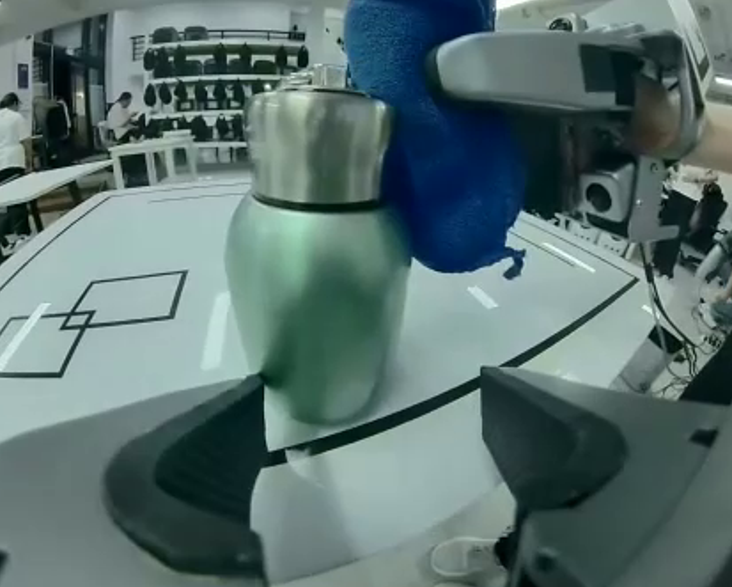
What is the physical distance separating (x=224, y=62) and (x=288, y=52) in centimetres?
77.8

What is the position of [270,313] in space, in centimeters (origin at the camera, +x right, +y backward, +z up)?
(-3.4, -9.4, -0.8)

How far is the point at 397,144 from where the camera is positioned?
107 millimetres

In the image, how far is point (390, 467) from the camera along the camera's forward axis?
0.112 metres

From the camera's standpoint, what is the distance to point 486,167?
4.18 inches

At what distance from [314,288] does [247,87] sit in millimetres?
3671

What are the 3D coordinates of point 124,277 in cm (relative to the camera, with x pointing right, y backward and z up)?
(-21.6, -19.5, 0.4)

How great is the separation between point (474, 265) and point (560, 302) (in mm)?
158

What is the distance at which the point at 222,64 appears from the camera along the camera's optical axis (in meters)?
2.164

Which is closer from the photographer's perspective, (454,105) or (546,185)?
(454,105)

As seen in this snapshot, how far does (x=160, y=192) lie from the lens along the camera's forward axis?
399 millimetres

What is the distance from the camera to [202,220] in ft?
1.019

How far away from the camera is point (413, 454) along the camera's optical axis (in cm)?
11.7

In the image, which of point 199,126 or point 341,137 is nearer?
point 341,137

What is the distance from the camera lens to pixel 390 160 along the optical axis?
0.359 ft

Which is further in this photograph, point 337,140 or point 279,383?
point 279,383

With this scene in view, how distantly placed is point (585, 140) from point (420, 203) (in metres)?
0.125

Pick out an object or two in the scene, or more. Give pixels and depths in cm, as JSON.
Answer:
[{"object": "cloth", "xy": [431, 101], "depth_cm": 9.5}, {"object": "green metal drink container", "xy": [318, 268], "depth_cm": 8.6}]
